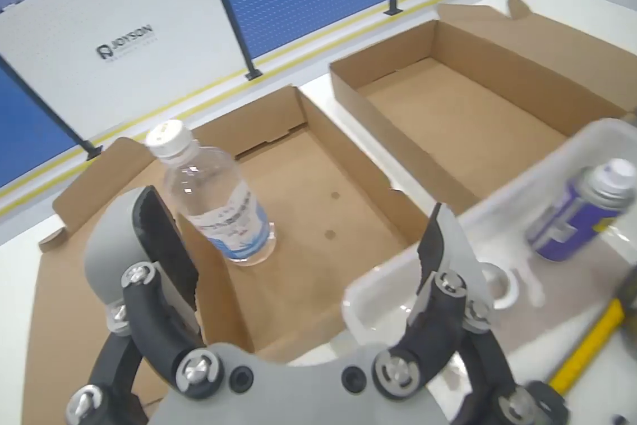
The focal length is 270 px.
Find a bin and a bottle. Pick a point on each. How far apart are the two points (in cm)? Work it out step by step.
Bin: pixel (531, 185), depth ≈ 21.0 cm
Bottle: pixel (217, 213), depth ≈ 23.3 cm
Difference in the image plane ≈ 26.1 cm
Depth difference = 23.3 - 21.0 = 2.3 cm
Distance = √(difference in the image plane² + depth difference²) = √(26.1² + 2.3²) = 26.2 cm
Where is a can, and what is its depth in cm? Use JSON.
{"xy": [577, 213], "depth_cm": 19.6}
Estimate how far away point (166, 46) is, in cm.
194.2
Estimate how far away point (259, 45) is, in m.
2.23
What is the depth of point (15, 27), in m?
1.49
